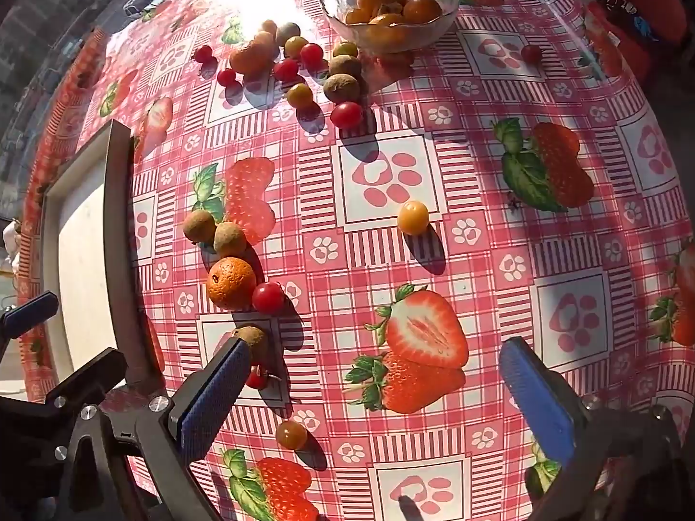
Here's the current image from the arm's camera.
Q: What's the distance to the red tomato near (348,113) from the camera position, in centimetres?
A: Approx. 19.8 cm
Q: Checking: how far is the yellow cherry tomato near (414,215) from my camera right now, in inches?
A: Approx. 7.2 in
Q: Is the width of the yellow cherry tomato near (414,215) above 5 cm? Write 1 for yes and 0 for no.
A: 0
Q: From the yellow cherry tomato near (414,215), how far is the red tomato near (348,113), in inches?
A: Approx. 3.6 in
